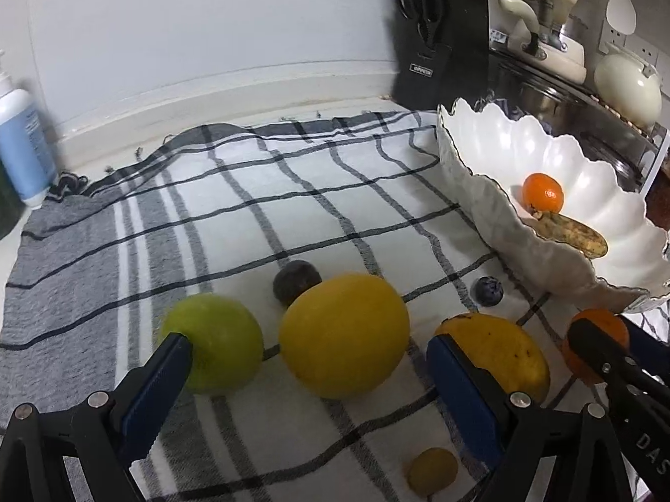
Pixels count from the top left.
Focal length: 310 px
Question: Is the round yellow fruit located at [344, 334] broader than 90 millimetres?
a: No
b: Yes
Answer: a

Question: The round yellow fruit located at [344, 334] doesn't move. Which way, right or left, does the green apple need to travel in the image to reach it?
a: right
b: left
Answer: a

